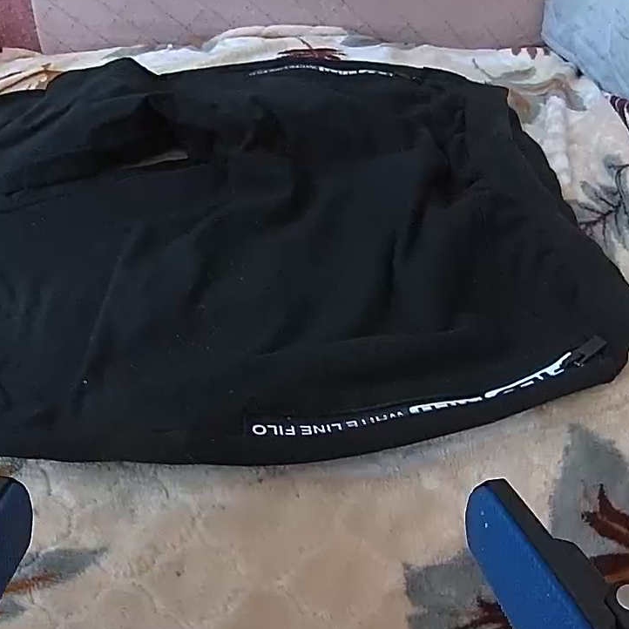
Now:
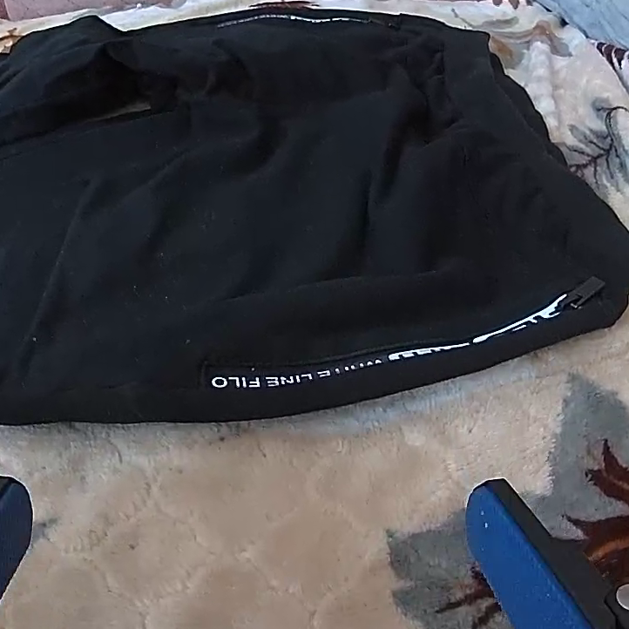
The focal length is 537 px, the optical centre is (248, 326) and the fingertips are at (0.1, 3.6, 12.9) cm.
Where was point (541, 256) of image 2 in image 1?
[550, 313]
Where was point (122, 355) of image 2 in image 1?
[169, 402]
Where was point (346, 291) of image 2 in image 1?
[373, 348]
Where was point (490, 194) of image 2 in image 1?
[506, 254]
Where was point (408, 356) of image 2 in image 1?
[426, 409]
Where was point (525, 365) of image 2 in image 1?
[531, 417]
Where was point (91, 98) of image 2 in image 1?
[132, 146]
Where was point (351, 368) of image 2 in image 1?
[376, 419]
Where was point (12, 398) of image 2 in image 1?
[66, 437]
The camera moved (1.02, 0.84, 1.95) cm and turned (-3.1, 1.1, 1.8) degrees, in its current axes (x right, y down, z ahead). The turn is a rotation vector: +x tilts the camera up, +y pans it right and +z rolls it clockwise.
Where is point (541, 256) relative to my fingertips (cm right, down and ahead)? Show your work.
In image 1: (550, 313)
Lens distortion: too large to triangulate
Depth ~ 20.1 cm
Right of the camera ~ 12.4 cm
Down from the camera ~ -3.0 cm
Offset = (right, down, depth) - fingertips = (12.4, -3.0, 20.1) - (0.1, 3.6, 12.9) = (12.3, -6.6, 7.2) cm
Would closing now pinch that exact spot? no
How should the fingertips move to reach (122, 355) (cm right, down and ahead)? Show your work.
In image 1: (169, 402)
Lens distortion: small
With the camera's turn undone = (169, 402) rotated by (3.1, -1.1, -1.8) degrees = (161, 375)
Parallax in x = 161 - 122 = 39 px
Pixels from centre = 161 - 248 = -87 px
Depth = (focal length * move right - pixels from centre * move ahead) / parallax = (537 * 1.02 - (-87) * 1.95) / 39 = (547.74 - (-169.65)) / 39 = 717.39 / 39 = 18.4 cm
Right of the camera = (x - centre x) * depth / focal length = (122 - 248) * 18.4 / 537 = -4.3 cm
Down from the camera = (y - centre y) * depth / focal length = (355 - 326) * 18.4 / 537 = 1.0 cm
Offset = (right, down, depth) - fingertips = (-4.3, 1.0, 18.4) - (0.1, 3.6, 12.9) = (-4.4, -2.6, 5.5) cm
Would closing now pinch that exact spot? no
